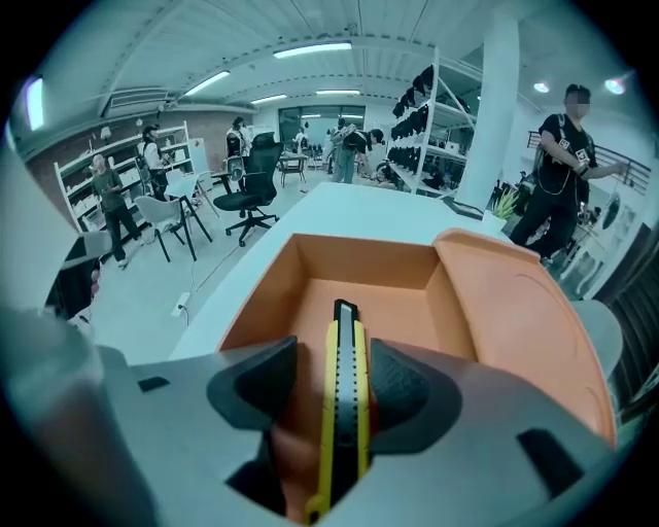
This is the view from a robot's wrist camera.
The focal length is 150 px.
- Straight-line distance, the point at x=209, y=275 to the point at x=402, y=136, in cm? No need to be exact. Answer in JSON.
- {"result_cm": 307}
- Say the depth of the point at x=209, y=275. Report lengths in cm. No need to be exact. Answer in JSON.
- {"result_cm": 123}
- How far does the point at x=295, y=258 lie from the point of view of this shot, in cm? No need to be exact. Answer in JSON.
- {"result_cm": 15}
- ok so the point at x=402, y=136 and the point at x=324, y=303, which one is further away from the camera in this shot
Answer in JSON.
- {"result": "point at x=402, y=136"}
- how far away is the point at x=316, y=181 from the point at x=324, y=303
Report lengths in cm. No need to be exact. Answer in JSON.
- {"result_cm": 426}
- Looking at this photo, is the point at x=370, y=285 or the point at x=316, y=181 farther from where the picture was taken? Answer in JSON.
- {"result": "point at x=316, y=181"}
